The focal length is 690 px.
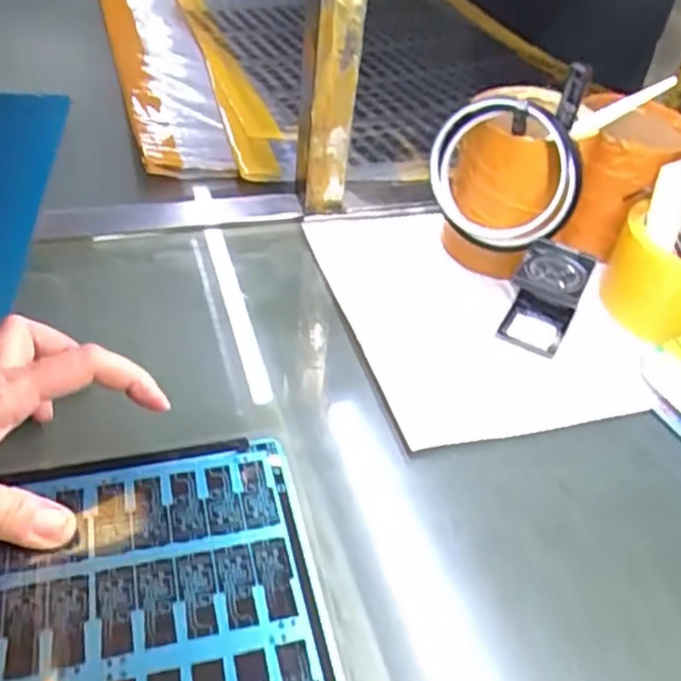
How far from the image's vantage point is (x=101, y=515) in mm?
313

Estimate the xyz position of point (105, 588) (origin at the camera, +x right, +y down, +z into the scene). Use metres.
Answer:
(-0.097, 0.102, 0.285)

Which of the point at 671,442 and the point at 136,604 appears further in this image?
the point at 671,442

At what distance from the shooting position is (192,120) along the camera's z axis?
0.611 meters

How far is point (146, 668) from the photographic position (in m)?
0.262

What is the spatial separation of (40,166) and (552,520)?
0.546 meters

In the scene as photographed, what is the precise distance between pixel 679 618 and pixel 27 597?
274 mm

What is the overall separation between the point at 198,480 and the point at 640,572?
206 mm

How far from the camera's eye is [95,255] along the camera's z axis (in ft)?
1.516

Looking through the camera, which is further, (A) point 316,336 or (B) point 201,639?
(A) point 316,336

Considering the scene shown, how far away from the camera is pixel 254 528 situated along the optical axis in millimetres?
312

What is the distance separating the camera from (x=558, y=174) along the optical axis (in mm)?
406

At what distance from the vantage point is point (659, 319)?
0.437 metres

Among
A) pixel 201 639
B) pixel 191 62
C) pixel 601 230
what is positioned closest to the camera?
pixel 201 639

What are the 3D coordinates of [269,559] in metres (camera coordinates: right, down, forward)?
(-0.031, 0.095, 0.300)

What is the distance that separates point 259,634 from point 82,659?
0.222 feet

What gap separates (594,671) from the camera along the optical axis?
0.927ft

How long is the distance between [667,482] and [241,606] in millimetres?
217

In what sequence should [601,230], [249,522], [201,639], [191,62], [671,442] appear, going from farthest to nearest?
[191,62], [601,230], [671,442], [249,522], [201,639]

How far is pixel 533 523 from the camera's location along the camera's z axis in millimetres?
324

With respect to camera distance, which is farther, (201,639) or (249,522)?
(249,522)

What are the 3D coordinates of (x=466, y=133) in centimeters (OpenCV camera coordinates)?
(7.6, -12.5, 41.8)

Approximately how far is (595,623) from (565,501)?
2.25 inches
